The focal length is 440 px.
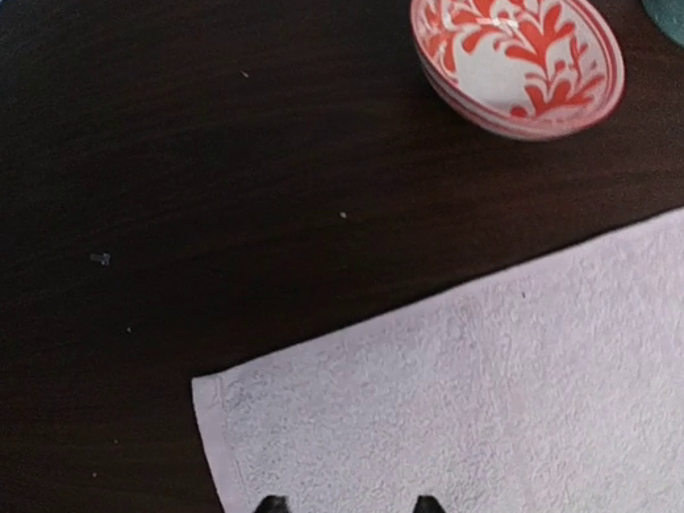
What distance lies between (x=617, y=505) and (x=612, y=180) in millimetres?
192

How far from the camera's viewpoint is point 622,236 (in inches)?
8.85

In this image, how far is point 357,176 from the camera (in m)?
0.23

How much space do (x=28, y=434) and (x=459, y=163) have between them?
0.978 ft

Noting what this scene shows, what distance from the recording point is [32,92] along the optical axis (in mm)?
258

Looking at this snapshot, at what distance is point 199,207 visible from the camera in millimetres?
232

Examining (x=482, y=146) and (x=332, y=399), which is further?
(x=482, y=146)

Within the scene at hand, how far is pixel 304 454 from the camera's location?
201 millimetres

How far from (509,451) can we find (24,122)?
37.3 cm

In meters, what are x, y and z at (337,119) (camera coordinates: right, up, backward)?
(-0.003, 0.078, -0.243)

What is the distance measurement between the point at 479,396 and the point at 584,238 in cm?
10.8

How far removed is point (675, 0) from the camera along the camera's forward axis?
0.23 m

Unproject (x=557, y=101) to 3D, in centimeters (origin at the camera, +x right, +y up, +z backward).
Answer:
(12.1, 8.9, -22.1)

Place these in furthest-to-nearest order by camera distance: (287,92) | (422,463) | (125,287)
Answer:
(287,92) > (125,287) > (422,463)

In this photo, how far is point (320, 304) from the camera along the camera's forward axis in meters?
0.22

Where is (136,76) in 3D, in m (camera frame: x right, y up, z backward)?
(-0.134, 0.120, -0.255)

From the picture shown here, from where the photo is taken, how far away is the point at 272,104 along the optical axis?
246mm

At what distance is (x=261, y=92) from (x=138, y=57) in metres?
0.10

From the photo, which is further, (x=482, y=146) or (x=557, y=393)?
(x=482, y=146)

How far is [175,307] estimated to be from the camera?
220 millimetres

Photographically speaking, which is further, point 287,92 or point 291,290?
point 287,92

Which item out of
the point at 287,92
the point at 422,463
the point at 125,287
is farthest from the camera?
the point at 287,92

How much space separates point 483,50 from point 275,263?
0.566 feet
